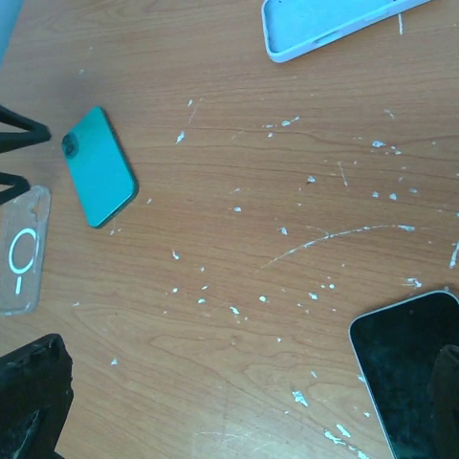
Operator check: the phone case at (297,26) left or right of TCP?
To center on the phone case at (297,26), the arm must translate right.
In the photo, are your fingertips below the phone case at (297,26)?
Yes.
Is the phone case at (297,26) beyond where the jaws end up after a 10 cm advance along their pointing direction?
Yes
